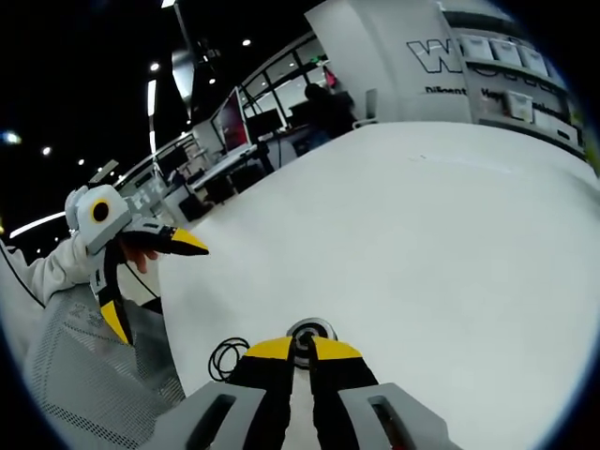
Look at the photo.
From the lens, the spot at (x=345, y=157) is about 20.3 inches away.
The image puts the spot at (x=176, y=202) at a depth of 101.7 inches.
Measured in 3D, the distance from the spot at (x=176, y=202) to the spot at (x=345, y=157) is 115.7 inches.
